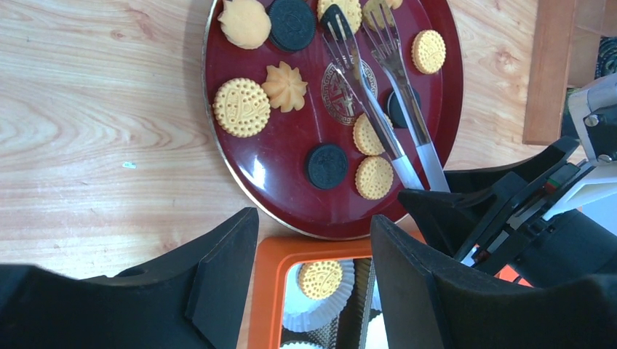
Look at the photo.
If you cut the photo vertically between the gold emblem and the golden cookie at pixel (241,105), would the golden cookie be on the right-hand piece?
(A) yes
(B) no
(B) no
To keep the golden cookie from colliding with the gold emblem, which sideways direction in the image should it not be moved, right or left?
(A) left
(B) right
(B) right
